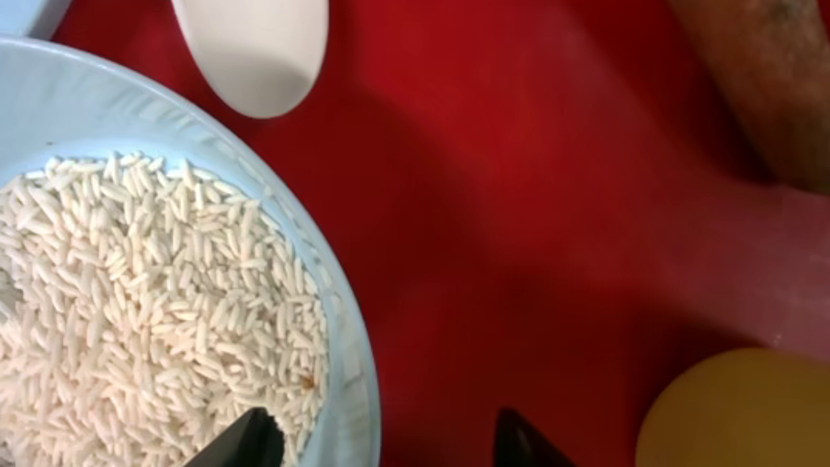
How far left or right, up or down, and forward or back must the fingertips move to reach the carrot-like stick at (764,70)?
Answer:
7.8 cm right / 6.2 cm up / 3.7 cm forward
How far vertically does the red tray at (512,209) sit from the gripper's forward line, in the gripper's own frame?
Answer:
2.9 cm up
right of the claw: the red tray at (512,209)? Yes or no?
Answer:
Yes
